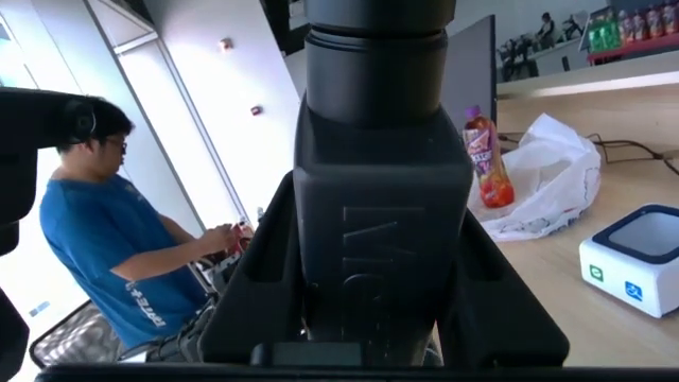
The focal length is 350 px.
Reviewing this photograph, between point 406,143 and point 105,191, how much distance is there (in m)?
1.220

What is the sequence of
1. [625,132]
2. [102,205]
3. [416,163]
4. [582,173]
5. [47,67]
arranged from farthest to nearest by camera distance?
[47,67]
[102,205]
[625,132]
[582,173]
[416,163]

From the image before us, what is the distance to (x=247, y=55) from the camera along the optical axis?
3.683m

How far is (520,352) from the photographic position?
0.064m

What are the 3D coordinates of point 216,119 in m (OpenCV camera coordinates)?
(-1.335, -0.794, 3.797)

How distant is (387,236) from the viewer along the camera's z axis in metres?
0.074

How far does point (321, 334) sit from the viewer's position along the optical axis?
0.095m

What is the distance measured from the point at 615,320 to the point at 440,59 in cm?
43.5

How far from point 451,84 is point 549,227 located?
0.632 m

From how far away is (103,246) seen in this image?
3.198 ft

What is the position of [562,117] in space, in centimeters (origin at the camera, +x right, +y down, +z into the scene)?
(57.6, -19.2, 88.9)

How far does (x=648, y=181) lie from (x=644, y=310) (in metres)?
0.331

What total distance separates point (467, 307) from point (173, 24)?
4.253 metres

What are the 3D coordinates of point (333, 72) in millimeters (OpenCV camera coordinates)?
(-1, -24, 69)

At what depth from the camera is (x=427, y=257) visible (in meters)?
0.078

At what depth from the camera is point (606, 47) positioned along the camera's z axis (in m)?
1.810

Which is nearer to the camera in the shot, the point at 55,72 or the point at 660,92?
the point at 660,92

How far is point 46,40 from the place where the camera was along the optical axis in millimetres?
2218

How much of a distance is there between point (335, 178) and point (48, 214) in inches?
47.01

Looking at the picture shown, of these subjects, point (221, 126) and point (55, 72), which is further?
point (221, 126)

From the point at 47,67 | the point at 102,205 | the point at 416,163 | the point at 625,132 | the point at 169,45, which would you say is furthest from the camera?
the point at 169,45

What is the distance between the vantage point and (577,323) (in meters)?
0.385

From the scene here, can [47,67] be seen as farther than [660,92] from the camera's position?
Yes
